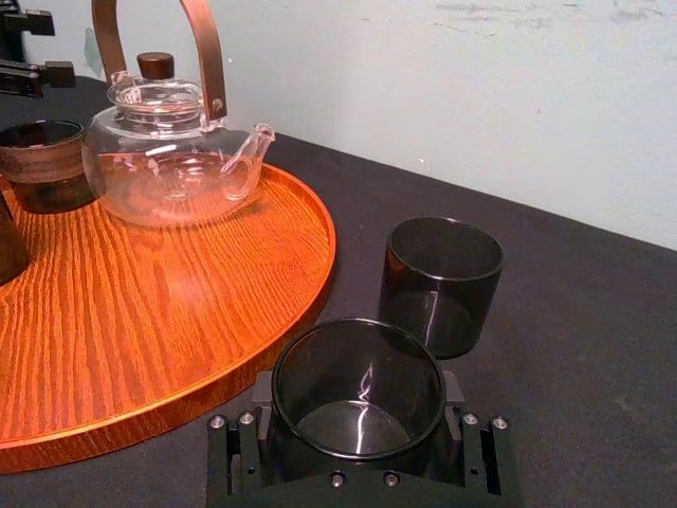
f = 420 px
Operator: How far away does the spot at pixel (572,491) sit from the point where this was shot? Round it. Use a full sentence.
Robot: The photo places the spot at pixel (572,491) at a depth of 7 inches.
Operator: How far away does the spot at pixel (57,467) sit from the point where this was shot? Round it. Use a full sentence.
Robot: The photo places the spot at pixel (57,467) at a depth of 7 inches.
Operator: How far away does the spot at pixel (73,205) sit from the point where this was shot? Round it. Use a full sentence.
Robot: The photo places the spot at pixel (73,205) at a depth of 14 inches.
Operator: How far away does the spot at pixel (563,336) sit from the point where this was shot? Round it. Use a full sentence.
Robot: The photo places the spot at pixel (563,336) at a depth of 10 inches.
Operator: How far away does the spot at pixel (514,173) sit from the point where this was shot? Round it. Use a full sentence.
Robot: The photo places the spot at pixel (514,173) at a depth of 16 inches.
